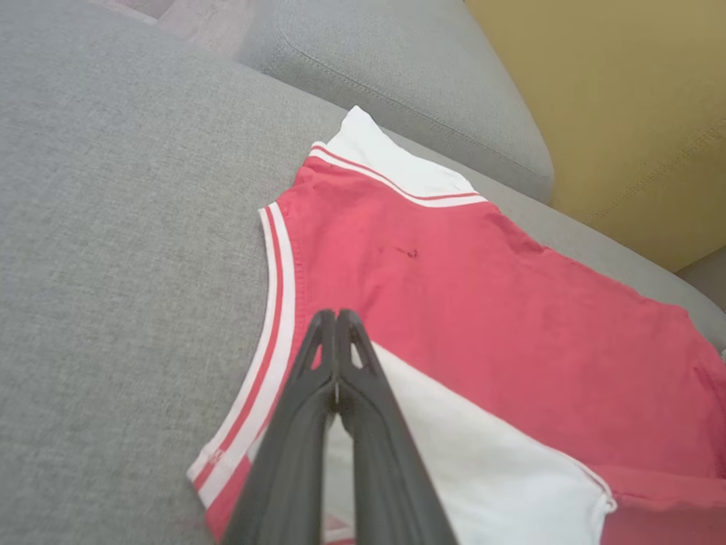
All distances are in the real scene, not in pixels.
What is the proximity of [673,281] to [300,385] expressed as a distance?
0.664 metres

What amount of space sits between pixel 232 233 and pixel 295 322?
63 mm

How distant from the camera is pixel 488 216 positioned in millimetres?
311

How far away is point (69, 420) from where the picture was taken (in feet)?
0.407

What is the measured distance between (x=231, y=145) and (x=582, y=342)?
299mm

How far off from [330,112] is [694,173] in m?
0.591

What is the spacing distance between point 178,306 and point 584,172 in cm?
74.9

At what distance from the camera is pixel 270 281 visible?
0.195 metres

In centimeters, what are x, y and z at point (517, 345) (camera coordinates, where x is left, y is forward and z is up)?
(-10.4, 25.6, -5.0)

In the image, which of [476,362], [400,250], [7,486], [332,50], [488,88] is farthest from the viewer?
[488,88]

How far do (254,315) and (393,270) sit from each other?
0.094 m

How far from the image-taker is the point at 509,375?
23.5 centimetres

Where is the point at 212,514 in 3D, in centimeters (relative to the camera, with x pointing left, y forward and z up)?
(5.6, 12.8, -9.0)

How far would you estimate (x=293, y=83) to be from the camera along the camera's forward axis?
50.0 cm

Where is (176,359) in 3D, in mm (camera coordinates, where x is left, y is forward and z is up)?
(81, 153, -38)

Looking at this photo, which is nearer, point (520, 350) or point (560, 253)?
point (520, 350)

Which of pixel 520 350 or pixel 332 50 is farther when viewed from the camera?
pixel 332 50

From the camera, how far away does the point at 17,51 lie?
0.216 m

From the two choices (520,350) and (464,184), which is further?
(464,184)

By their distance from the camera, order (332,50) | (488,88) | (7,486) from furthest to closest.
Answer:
(488,88), (332,50), (7,486)

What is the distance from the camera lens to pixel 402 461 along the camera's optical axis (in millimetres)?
62

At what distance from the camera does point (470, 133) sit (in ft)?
1.935

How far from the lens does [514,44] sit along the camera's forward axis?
3.278ft
